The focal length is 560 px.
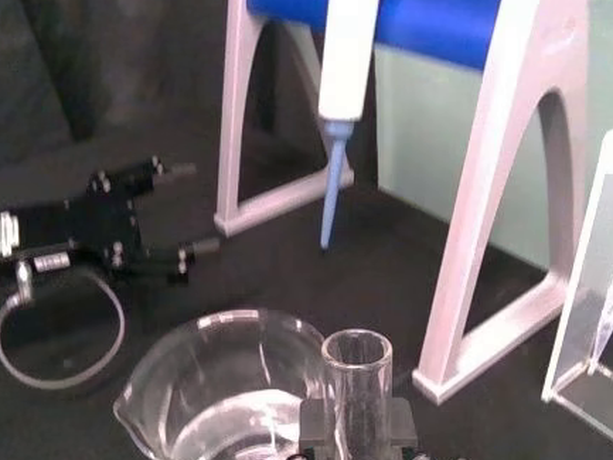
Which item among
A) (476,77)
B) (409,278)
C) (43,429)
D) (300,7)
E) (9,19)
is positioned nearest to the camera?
(43,429)

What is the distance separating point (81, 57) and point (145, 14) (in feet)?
0.336

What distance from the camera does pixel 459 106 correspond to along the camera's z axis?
0.859 metres

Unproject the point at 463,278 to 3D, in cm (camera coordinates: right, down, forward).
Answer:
(9.3, 2.9, 33.0)

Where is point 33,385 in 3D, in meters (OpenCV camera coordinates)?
(-0.204, 0.117, 0.414)

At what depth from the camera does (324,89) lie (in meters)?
0.360

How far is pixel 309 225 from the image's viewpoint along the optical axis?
567 mm

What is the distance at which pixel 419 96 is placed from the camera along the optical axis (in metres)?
0.914

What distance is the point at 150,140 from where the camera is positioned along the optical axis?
2.524 ft

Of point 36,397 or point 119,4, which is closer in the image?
point 36,397

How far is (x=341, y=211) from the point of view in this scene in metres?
0.584

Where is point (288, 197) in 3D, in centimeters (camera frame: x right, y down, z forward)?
(-1.9, -3.5, 59.8)

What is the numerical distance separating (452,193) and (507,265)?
47.0cm

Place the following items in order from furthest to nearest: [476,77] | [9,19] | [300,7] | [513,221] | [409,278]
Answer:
1. [513,221]
2. [476,77]
3. [9,19]
4. [409,278]
5. [300,7]

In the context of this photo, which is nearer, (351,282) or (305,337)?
(305,337)

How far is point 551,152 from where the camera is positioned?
13.78 inches

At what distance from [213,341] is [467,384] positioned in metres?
0.196

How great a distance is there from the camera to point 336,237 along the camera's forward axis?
547 mm

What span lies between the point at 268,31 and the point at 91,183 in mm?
492

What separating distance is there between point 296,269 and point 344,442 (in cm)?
37.0

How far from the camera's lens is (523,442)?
345mm

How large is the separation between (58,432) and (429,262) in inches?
12.87

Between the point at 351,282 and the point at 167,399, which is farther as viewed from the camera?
the point at 351,282
